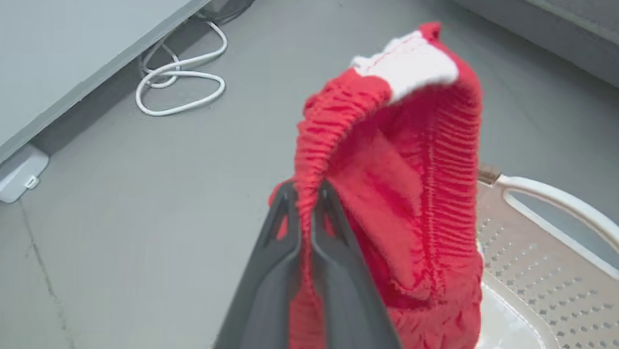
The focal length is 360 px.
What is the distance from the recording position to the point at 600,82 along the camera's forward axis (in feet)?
1.439

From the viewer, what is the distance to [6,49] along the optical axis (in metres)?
0.428

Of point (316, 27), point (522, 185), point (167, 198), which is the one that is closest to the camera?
point (522, 185)

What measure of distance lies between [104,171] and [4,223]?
6.77 inches

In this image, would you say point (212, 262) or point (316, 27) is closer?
point (212, 262)

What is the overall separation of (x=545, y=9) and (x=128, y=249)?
0.571 metres

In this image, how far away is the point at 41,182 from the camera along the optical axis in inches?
21.89

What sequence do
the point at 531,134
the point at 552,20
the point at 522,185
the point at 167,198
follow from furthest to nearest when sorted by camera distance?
the point at 167,198 → the point at 531,134 → the point at 552,20 → the point at 522,185

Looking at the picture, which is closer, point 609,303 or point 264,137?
point 609,303

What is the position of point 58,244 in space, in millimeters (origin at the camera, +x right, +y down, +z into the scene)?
(-350, 98, 499)

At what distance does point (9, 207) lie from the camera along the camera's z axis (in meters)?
0.548

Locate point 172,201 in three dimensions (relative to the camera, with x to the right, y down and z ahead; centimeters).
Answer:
(-18.6, 3.6, 49.2)

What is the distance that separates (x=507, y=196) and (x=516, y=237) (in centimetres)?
4.7

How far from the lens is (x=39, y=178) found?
0.559 meters

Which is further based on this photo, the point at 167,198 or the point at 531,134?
the point at 167,198

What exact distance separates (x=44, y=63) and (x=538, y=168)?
25.14 inches

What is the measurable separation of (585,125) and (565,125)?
0.073ft

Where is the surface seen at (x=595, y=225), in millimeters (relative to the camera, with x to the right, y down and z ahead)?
(179, 32, 217)

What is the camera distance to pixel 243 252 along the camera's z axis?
0.440 metres

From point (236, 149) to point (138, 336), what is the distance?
0.858 feet

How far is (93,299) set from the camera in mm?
453

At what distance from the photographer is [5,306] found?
0.475 m

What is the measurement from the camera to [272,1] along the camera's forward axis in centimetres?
62.9
